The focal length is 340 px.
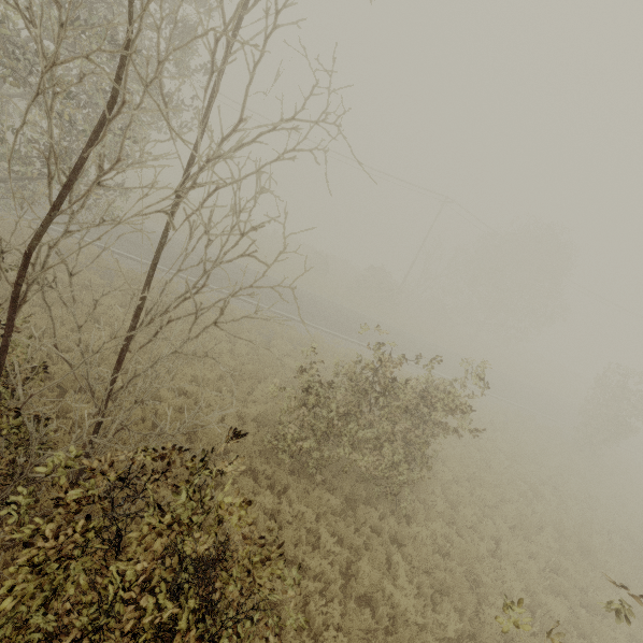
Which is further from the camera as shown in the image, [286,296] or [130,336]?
[286,296]

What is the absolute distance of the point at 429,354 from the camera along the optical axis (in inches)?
1028

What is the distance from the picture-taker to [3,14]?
6.22 m

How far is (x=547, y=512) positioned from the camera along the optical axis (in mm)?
13220

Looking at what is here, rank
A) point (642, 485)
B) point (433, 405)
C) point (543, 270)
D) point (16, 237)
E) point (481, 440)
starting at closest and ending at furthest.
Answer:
point (433, 405)
point (16, 237)
point (481, 440)
point (642, 485)
point (543, 270)

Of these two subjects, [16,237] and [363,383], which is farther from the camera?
[16,237]

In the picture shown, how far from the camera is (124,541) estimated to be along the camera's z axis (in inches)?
251

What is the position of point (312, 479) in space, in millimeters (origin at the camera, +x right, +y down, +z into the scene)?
(-253, 4390, 9668)

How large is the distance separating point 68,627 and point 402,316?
33.1 m

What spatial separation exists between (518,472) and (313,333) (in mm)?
12094

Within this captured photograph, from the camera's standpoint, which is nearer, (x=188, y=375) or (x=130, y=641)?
(x=130, y=641)

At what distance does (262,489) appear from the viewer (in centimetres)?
868

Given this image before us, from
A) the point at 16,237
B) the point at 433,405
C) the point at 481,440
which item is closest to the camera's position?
the point at 433,405

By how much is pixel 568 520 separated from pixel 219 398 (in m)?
14.3

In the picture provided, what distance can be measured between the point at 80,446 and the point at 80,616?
524cm

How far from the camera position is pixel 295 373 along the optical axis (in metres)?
14.9

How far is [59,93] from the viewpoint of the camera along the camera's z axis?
3098 millimetres

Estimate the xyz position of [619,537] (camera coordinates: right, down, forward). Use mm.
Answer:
(12696, 9166, 14486)

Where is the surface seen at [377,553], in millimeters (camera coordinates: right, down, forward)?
(1322, 5414, 8091)

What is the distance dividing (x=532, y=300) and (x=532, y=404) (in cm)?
1191
